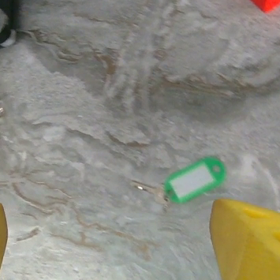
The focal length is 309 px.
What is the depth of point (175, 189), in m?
0.24
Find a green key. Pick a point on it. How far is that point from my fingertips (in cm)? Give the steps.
Where the fingertips would meet: at (108, 216), depth: about 9.3 cm
Green key: at (192, 180), depth: about 23.5 cm
Ahead = object depth - fingertip depth = 23.5 - 9.3 = 14.2 cm
Right of the fingertips: about 6.6 cm
Down from the fingertips: about 2.6 cm
Straight-line distance = sqrt(ahead^2 + right^2 + down^2) = sqrt(14.2^2 + 6.6^2 + 2.6^2) = 15.9 cm
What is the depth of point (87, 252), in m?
0.25
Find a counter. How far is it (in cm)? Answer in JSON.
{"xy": [112, 68], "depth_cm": 29.7}
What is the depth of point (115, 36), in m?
0.31
